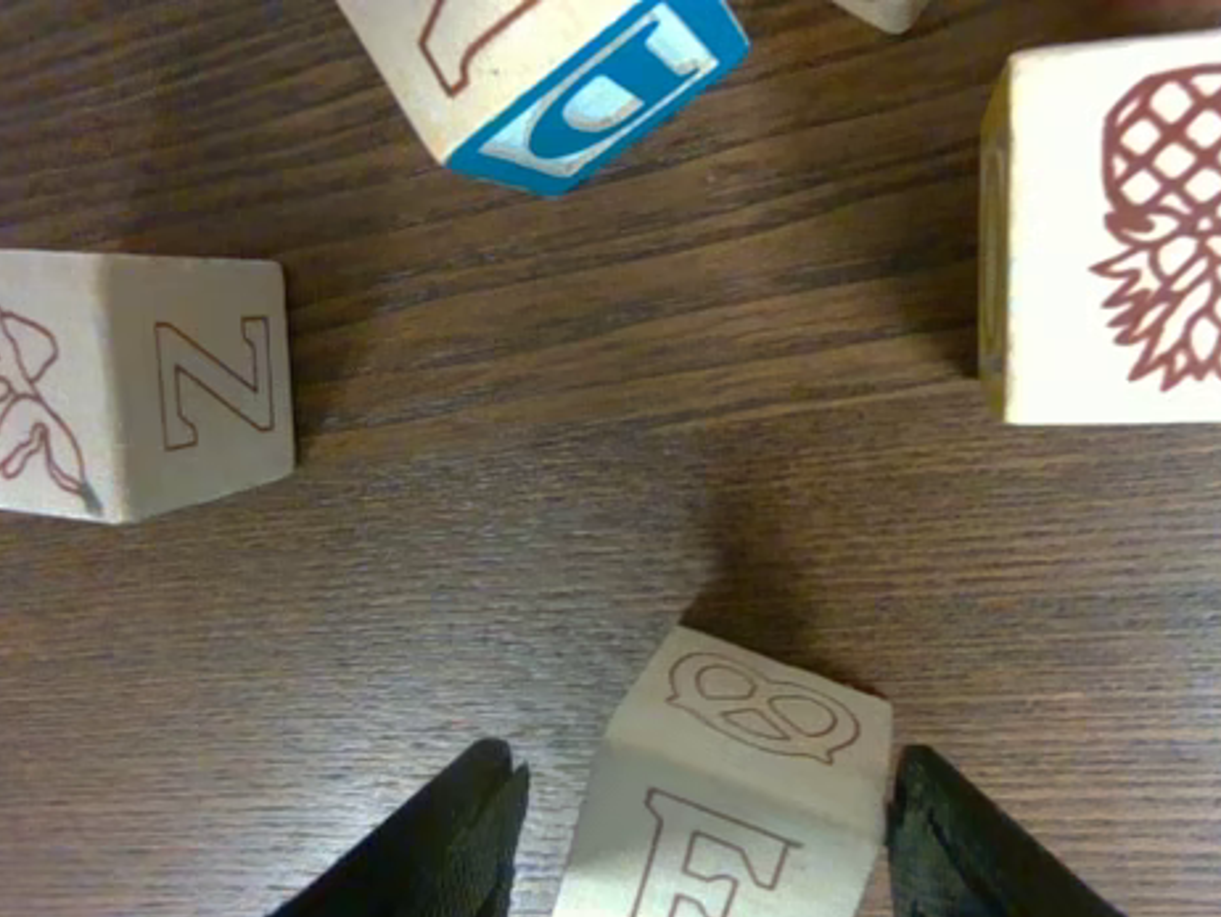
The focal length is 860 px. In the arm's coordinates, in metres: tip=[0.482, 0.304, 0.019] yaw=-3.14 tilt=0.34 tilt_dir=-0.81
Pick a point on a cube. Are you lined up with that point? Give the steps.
Cube: pixel (99, 358)
Spot straight below the gripper: (696, 788)
Offset right in the picture ≈ -0.067 m
Offset up in the picture ≈ 0.047 m
Picture right, in the arm's axes = (cos(yaw), sin(yaw)) = (cos(-3.14), sin(-3.14)) = (-1.000, -0.002)
Picture up, in the arm's axes = (-sin(yaw), cos(yaw)) = (0.002, -1.000)
Move = offset right · picture right + offset up · picture up = -0.067 · (-1.000, -0.002) + 0.047 · (0.002, -1.000) = (0.067, -0.047) m
Goal = tip + move = (0.482, 0.304) + (0.067, -0.047) = (0.549, 0.257) m
Distance to move = √(0.067² + (-0.047)²) = 0.082 m
Lined up (within 0.02 m)? 0.082 ≥ 0.02, so no
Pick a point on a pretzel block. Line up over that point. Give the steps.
Pretzel block: pixel (725, 844)
Spot straight below the gripper: (696, 788)
Offset right in the picture ≈ 0.005 m
Offset up in the picture ≈ -0.001 m
Picture right, in the arm's axes = (cos(yaw), sin(yaw)) = (cos(-3.14), sin(-3.14)) = (-1.000, -0.002)
Picture up, in the arm's axes = (-sin(yaw), cos(yaw)) = (0.002, -1.000)
Move = offset right · picture right + offset up · picture up = 0.005 · (-1.000, -0.002) + (-0.001) · (0.002, -1.000) = (-0.005, 0.001) m
Goal = tip + move = (0.482, 0.304) + (-0.005, 0.001) = (0.477, 0.305) m
Distance to move = √((-0.005)² + 0.001²) = 0.005 m
Already lined up (within 0.02 m)? 0.005 < 0.02, so yes
